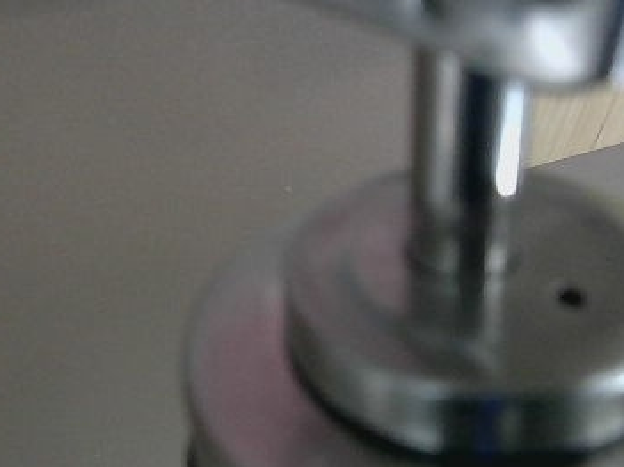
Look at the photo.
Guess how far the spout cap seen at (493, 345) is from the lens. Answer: 11.8 centimetres
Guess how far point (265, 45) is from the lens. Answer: 27.2 centimetres
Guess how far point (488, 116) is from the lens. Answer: 11.6 centimetres
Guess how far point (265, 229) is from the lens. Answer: 33.2 centimetres
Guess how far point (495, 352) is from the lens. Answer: 11.7 centimetres
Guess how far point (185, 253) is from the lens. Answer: 31.9 centimetres
